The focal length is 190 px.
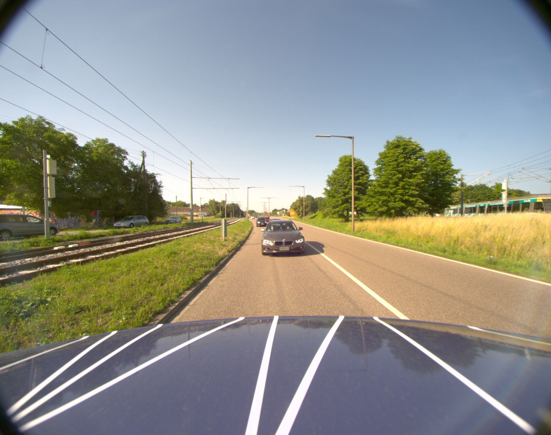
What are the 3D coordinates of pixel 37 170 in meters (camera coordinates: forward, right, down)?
(21.51, -26.63, -5.53)

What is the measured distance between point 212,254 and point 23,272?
5031 millimetres

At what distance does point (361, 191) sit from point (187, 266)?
117 ft

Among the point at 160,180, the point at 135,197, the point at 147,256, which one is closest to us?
the point at 147,256

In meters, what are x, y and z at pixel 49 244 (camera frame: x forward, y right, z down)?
(9.75, -11.44, 1.26)

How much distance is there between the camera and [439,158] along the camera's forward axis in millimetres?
26333

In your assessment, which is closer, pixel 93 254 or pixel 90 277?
pixel 90 277

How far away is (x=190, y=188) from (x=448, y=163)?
118ft

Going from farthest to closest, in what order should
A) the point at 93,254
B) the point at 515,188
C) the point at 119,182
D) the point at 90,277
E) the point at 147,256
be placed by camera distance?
1. the point at 515,188
2. the point at 119,182
3. the point at 93,254
4. the point at 147,256
5. the point at 90,277

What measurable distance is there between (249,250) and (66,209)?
86.7 ft

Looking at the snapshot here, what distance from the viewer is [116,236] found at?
14.3 metres

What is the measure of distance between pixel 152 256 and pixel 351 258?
280 inches

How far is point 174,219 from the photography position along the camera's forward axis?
3578 cm

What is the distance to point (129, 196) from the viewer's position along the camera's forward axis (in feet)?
89.2

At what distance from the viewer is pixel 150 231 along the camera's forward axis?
17940 mm

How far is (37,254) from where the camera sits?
8343 millimetres

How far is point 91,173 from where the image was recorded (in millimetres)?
23933

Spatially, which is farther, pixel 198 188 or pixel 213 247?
pixel 198 188

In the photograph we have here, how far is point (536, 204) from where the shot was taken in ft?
72.1

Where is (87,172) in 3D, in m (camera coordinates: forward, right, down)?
(24.10, -23.59, -5.89)

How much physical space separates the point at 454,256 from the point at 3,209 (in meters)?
50.4

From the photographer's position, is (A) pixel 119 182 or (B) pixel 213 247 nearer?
(B) pixel 213 247

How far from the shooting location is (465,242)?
799 centimetres
